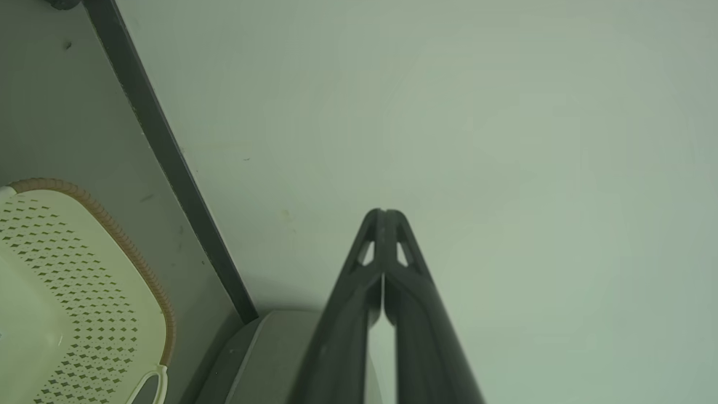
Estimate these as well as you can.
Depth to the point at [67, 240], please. Depth: 41.7 cm.
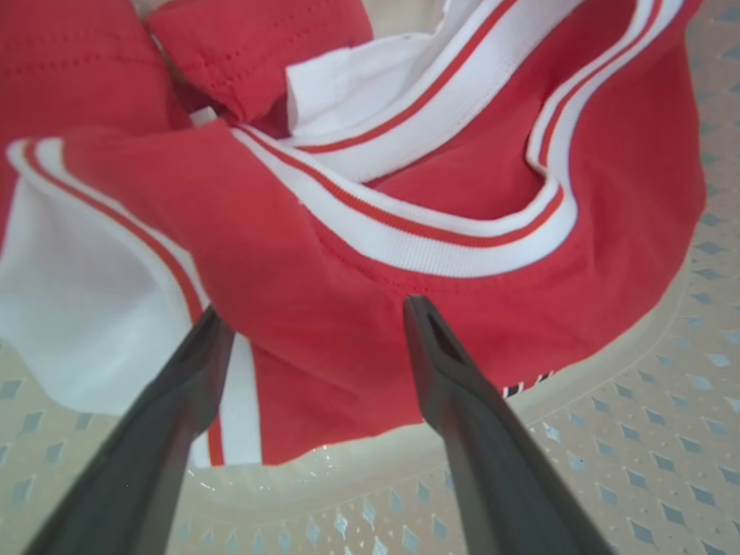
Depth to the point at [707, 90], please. Depth: 17.4 cm.
